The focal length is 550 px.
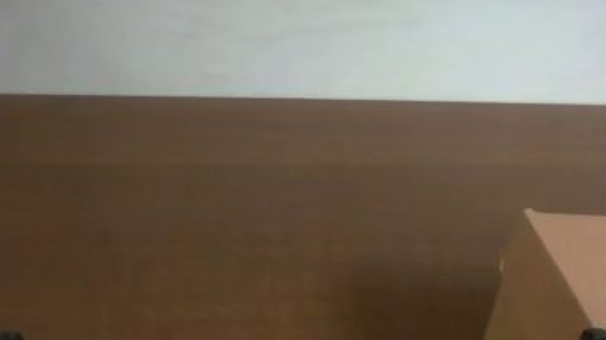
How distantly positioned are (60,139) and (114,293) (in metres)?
0.228

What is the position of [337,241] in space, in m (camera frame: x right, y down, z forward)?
(0.026, 0.053, 0.412)

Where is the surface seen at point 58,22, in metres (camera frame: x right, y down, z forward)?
(-0.256, -0.154, 0.572)

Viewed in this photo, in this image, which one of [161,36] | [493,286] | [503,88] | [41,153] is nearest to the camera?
[493,286]

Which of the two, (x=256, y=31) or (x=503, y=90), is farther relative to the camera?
(x=503, y=90)

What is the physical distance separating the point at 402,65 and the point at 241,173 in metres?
0.249

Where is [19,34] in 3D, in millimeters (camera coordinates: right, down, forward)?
(-298, -143, 575)

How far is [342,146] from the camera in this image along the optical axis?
54.1cm

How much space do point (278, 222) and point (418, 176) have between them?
146 millimetres

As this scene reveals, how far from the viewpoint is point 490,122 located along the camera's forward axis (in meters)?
0.606

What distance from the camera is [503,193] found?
0.481 m

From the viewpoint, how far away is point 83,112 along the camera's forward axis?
575mm

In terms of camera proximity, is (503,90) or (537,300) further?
(503,90)

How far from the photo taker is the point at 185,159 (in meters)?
0.502

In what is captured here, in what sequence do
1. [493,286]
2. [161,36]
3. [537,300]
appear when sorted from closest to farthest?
[537,300]
[493,286]
[161,36]

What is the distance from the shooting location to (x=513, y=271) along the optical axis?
0.285 meters

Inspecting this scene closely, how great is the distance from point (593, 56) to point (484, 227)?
33.1 cm

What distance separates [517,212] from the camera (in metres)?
0.456

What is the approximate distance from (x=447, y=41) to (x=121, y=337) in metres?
0.465

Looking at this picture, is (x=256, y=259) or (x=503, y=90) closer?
(x=256, y=259)

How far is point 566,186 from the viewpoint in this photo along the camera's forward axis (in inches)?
19.50

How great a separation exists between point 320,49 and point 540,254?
40.3 cm

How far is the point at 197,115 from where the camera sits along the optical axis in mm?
581
